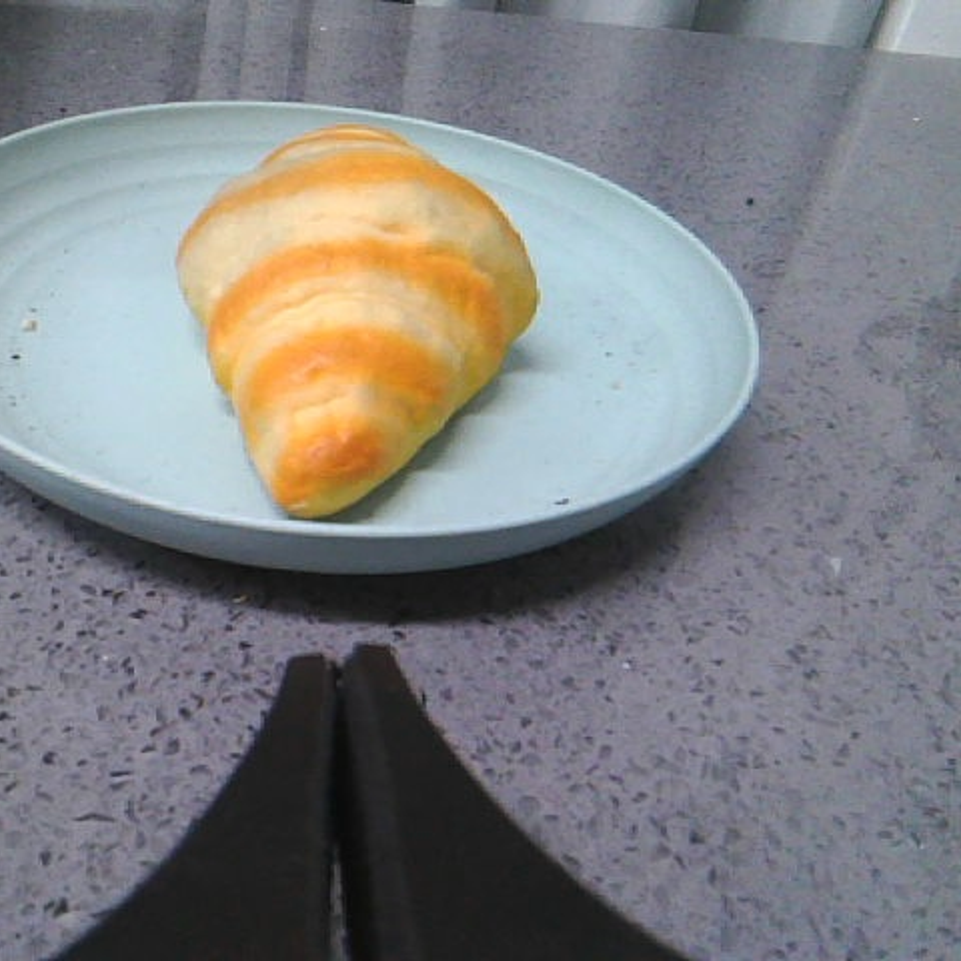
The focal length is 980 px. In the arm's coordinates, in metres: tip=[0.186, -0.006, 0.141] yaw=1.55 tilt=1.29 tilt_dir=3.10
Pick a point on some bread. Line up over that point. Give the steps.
Bread: pixel (355, 301)
Spot straight below the gripper: (329, 908)
Offset right in the image ≈ 0.004 m
Offset up in the image ≈ 0.108 m
Image right, in the arm's axes = (cos(yaw), sin(yaw)) = (cos(1.55), sin(1.55)) = (0.021, 1.000)
Image up, in the arm's axes = (-sin(yaw), cos(yaw)) = (-1.000, 0.021)
Move = offset right · image right + offset up · image up = 0.004 · (0.021, 1.000) + 0.108 · (-1.000, 0.021) = (-0.108, 0.006) m
Goal = tip + move = (0.186, -0.006) + (-0.108, 0.006) = (0.078, 0.000) m
Length of the move = √((-0.108)² + 0.006²) = 0.108 m
Lined up to begin with (within 0.02 m)? 0.108 ≥ 0.02, so no
